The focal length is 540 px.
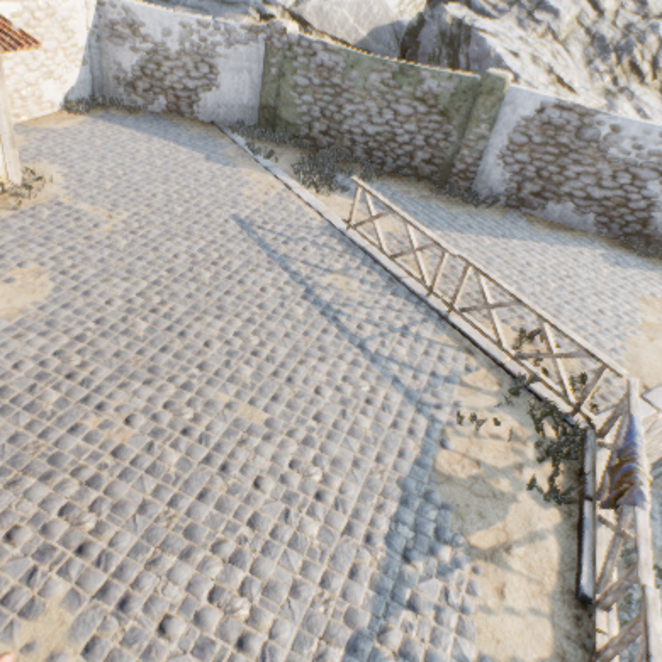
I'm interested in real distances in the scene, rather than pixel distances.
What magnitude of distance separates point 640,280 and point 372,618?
11269 mm

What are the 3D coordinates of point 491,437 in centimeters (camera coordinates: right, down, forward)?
(237, 160, 837)

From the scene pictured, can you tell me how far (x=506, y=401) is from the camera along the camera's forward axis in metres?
9.02

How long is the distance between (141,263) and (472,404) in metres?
6.59

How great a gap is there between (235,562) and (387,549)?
1.82 meters

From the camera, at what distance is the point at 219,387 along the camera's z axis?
8.06 m

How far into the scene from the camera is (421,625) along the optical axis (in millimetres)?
5861

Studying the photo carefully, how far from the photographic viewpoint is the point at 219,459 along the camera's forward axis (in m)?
7.03

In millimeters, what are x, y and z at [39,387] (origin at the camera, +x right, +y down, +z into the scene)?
(-4131, 806, 7367)

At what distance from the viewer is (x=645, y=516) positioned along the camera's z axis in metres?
6.14

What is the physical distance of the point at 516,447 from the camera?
8.30 m

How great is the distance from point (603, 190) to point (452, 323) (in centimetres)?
740

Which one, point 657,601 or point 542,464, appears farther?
point 542,464

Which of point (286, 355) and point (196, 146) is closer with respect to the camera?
point (286, 355)

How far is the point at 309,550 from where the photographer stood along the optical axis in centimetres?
627

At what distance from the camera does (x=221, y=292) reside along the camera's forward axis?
10.0m

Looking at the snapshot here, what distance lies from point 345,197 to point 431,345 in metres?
6.15

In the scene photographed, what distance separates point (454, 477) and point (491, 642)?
2134mm

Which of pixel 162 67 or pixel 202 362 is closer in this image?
pixel 202 362

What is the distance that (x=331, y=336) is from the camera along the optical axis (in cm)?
959

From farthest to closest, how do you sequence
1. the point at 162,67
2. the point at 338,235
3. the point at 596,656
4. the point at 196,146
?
the point at 162,67 > the point at 196,146 > the point at 338,235 > the point at 596,656

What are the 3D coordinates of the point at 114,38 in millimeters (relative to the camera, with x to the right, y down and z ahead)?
(-6737, -9058, 16379)

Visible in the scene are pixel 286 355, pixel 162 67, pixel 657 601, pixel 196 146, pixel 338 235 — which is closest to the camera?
pixel 657 601
